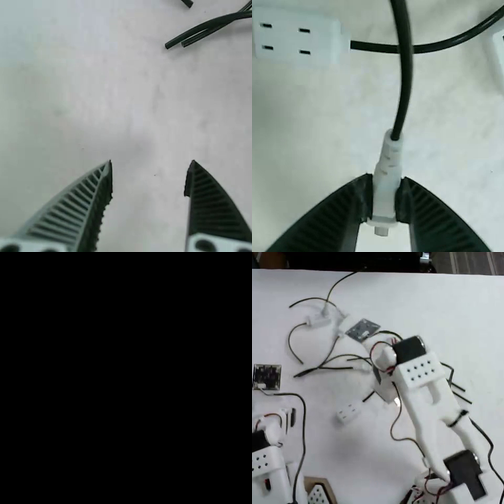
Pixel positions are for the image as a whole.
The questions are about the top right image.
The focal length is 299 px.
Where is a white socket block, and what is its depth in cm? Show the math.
Pixel: (296, 38)
Edges: (253, 31), (349, 47)
Apparent span = √((349 − 253)² + (47 − 31)²) = 97 px
Real span ≈ 5.9 cm
Distance = focal length × real span / apparent span = 299 × 5.9 / 97 = 18.2 cm
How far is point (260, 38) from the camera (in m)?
0.187
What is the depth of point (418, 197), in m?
0.120
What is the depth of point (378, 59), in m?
0.196
